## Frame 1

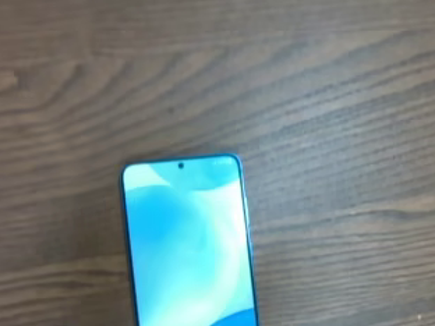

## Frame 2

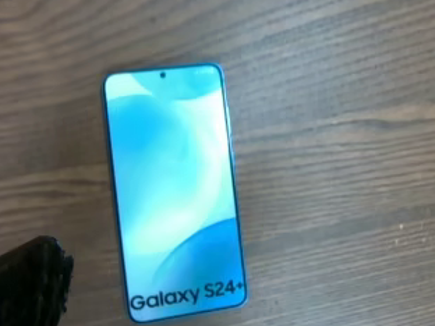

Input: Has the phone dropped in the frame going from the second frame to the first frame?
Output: yes
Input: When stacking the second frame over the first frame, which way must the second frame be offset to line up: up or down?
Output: down
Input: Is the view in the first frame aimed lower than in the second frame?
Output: no
